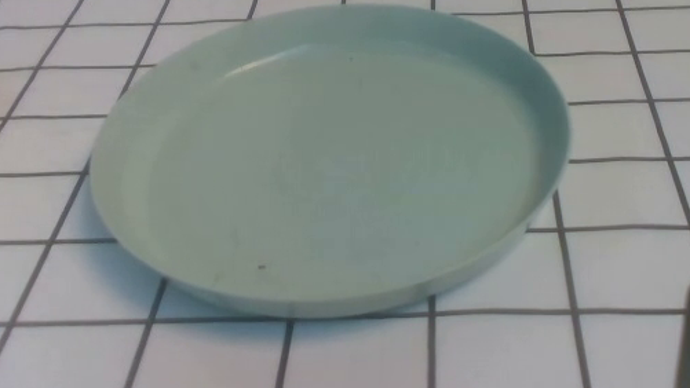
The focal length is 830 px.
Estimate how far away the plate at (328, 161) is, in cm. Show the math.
Actual size ≈ 18.7 cm
Edges: (91, 161), (565, 161)
Size in pixels = 565 − 91 = 474 px
Depth = focal length × actual size ÷ size in pixels = 830 × 18.7 ÷ 474 = 32.7 cm
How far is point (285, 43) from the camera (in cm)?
40.4
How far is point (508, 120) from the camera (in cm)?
36.3
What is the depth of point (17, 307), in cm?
30.4
